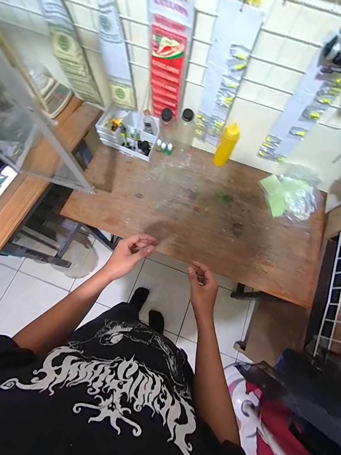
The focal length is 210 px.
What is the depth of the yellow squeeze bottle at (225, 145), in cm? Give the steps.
Opposite edges: (236, 123), (216, 166)
Actual size ~ 18.2 cm
Apparent size = sqrt((236 - 216)**2 + (166 - 123)**2) = 47 px
Depth = focal length * actual size / apparent size = 210 * 18.2 / 47 = 81.3 cm
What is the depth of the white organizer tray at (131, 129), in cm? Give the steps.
Opposite edges: (98, 120), (157, 141)
Actual size ~ 25.8 cm
Apparent size = sqrt((157 - 98)**2 + (141 - 120)**2) = 63 px
Depth = focal length * actual size / apparent size = 210 * 25.8 / 63 = 86.0 cm
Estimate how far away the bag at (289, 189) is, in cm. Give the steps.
Opposite edges: (259, 181), (320, 181)
Actual size ~ 23.9 cm
Apparent size = 320 - 259 = 61 px
Depth = focal length * actual size / apparent size = 210 * 23.9 / 61 = 82.3 cm
